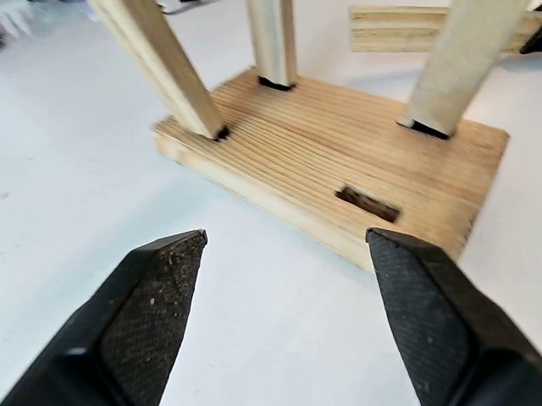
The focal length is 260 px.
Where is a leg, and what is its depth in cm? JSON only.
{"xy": [136, 21], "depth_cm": 13.7}
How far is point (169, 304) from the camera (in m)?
0.072
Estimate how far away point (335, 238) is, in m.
0.155
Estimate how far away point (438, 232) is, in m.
0.134
